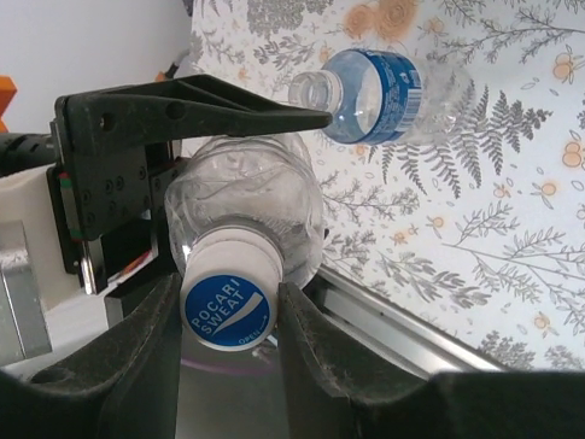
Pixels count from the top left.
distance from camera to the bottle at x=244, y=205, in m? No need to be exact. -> about 0.17 m
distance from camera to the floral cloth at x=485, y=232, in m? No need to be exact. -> about 0.37 m
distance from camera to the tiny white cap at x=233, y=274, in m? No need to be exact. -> about 0.13 m
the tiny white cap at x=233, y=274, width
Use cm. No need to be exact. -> about 3 cm
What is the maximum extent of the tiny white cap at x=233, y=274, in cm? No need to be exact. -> about 4 cm
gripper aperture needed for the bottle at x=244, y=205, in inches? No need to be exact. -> about 2 in
